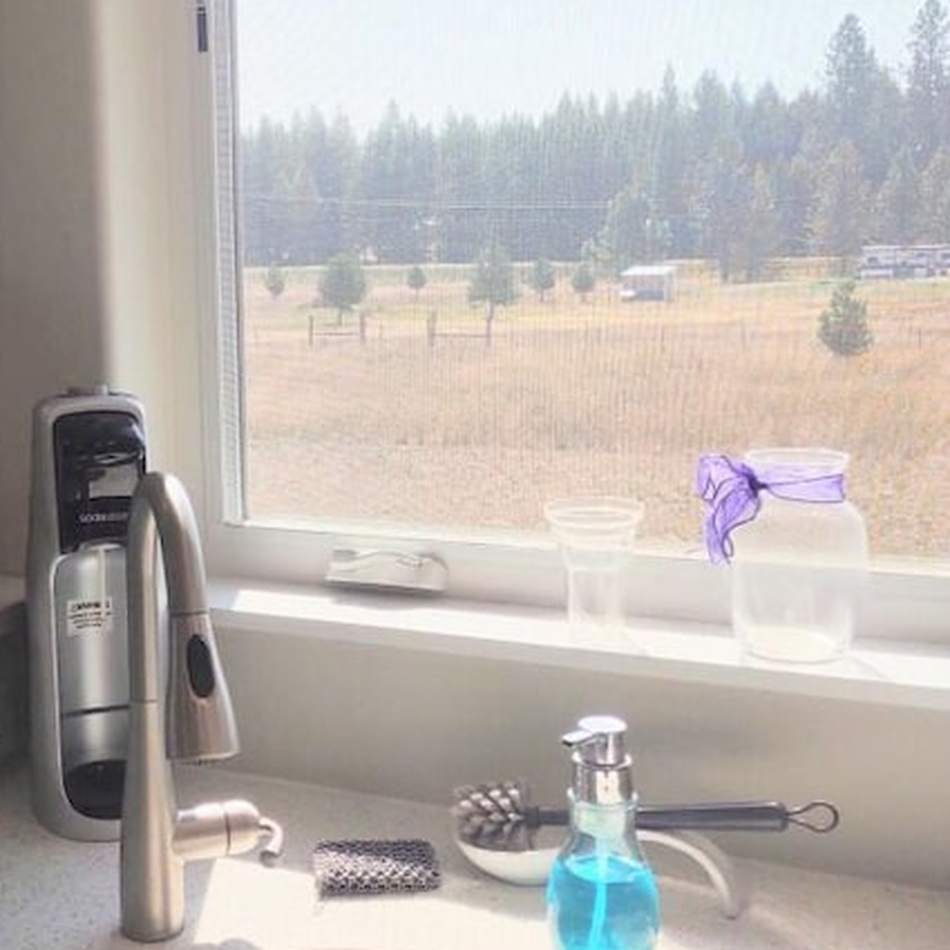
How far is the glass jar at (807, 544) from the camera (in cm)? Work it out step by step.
Edges: (799, 450), (799, 666)
Physical size ≈ 19.2 cm
Size in pixels = 666 − 450 = 216 px
Focal length ≈ 1420 px
Distance = focal length × physical size / size in pixels = 1420 × 19.2 / 216 = 126.2 cm
